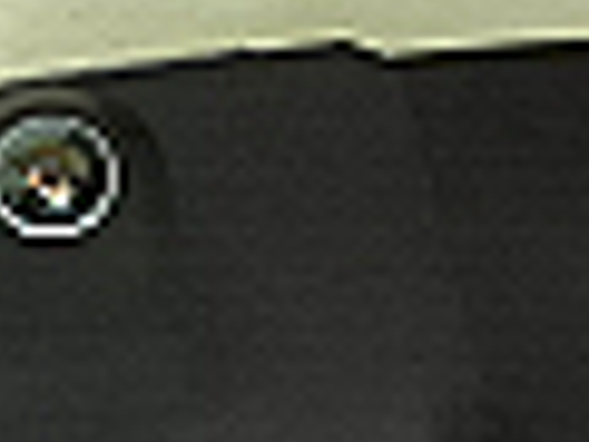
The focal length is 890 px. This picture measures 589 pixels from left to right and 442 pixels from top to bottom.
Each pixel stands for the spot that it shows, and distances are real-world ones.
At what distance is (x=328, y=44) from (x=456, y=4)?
15.74 inches

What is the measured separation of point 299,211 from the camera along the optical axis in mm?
409

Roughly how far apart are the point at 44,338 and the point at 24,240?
42 millimetres

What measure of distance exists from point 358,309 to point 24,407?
14.3 cm

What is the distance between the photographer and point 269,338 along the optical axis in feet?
1.284

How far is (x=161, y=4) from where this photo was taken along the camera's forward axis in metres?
0.740

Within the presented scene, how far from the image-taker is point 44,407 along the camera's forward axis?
37.5cm

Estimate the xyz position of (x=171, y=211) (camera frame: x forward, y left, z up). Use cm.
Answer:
(40.2, 5.3, 0.5)

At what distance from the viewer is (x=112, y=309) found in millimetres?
387

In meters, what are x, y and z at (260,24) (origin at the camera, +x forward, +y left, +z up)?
(0.755, 0.028, 0.166)

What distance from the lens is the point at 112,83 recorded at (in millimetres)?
417

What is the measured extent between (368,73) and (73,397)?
7.84 inches

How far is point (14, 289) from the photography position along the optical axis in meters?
0.384

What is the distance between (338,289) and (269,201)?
0.168ft

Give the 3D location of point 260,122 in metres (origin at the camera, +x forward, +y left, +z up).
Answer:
(0.420, 0.015, 0.046)

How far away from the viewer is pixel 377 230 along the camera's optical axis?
41.0cm

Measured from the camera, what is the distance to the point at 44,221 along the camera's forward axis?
0.386 metres

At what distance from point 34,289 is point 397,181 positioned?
0.166 m
